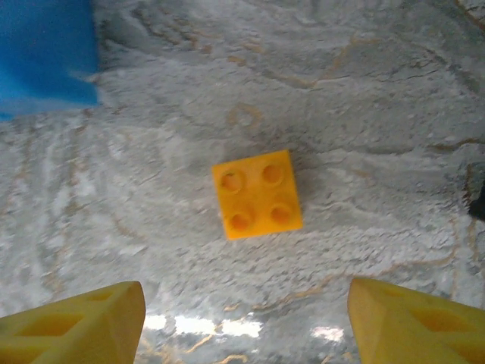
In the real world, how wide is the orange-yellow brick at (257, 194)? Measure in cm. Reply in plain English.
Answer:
From the image, the width of the orange-yellow brick at (257, 194) is estimated at 3.1cm.
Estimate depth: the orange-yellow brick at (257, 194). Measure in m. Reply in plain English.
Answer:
The distance between the lens and the orange-yellow brick at (257, 194) is 0.116m.
